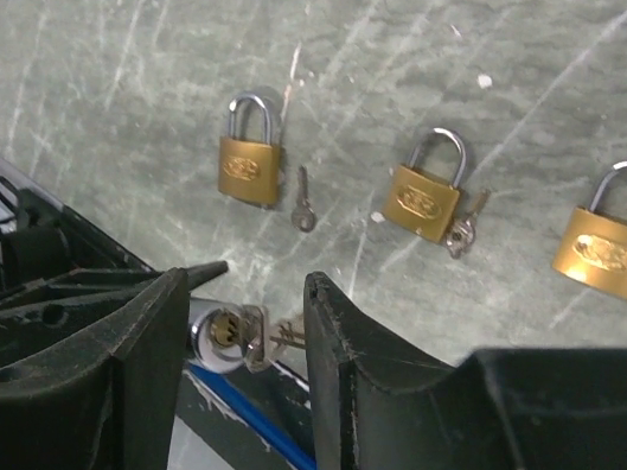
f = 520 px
**Am I, at my fingertips, closer than 40 cm to the brass padlock at x=608, y=258? Reply YES or NO.**
YES.

**Am I, at my fingertips, closer than 45 cm to the small key at x=305, y=220? Reply YES or NO.**
YES.

